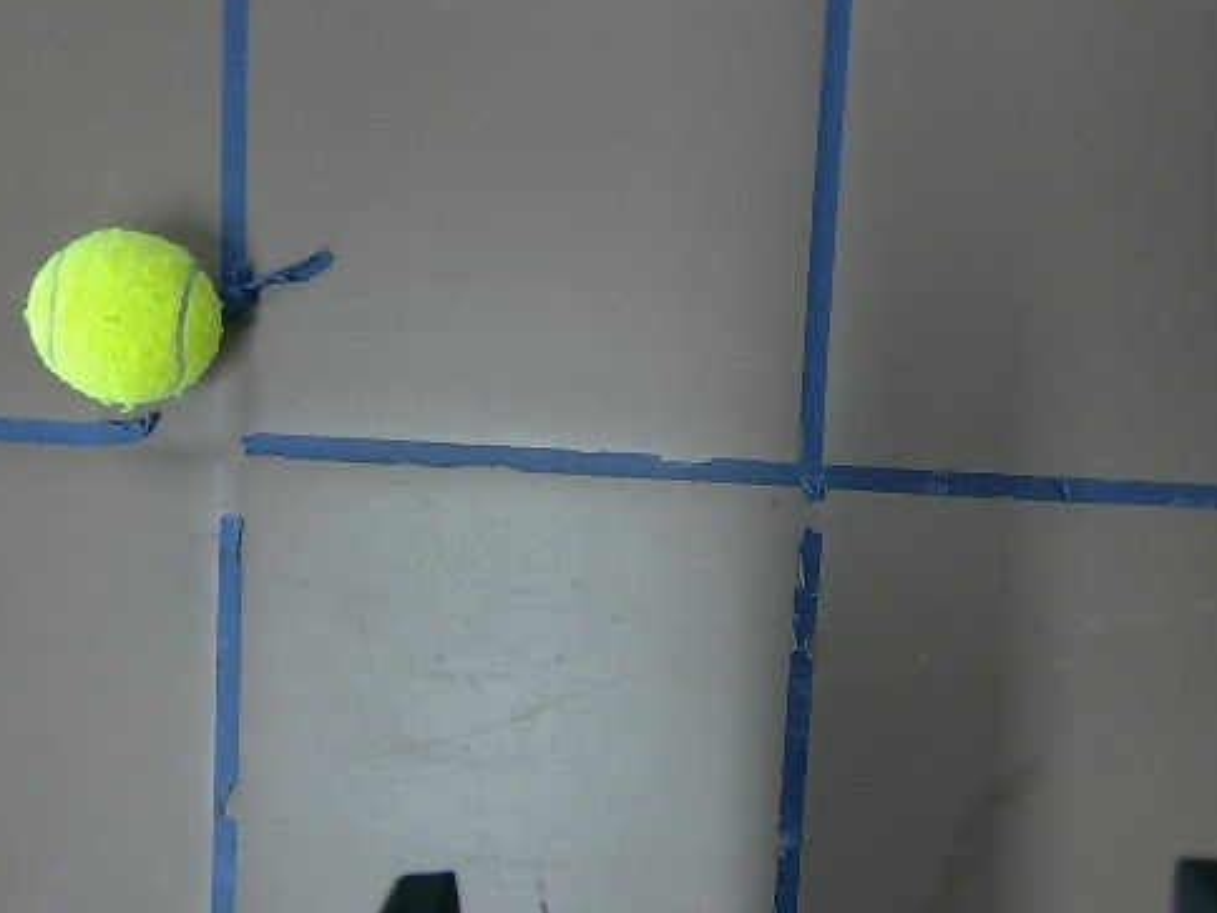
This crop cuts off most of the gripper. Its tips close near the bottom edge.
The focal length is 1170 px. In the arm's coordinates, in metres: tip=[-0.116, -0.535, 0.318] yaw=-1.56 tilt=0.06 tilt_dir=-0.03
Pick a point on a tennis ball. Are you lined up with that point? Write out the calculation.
Tennis ball: at (121, 310)
Where the gripper would land: (753, 577)
Offset right in the picture ≈ -0.226 m
Offset up in the picture ≈ 0.108 m
Picture right, in the arm's axes = (cos(yaw), sin(yaw)) = (cos(-1.56), sin(-1.56)) = (0.011, -1.000)
Picture up, in the arm's axes = (-sin(yaw), cos(yaw)) = (1.000, 0.011)
Move = offset right × picture right + offset up × picture up = -0.226 × (0.011, -1.000) + 0.108 × (1.000, 0.011) = (0.106, 0.227) m
Goal = tip + move = (-0.116, -0.535) + (0.106, 0.227) = (-0.010, -0.308) m
Distance to move = √(0.106² + 0.227²) = 0.251 m
Lined up (within 0.02 m)? 0.251 ≥ 0.02, so no
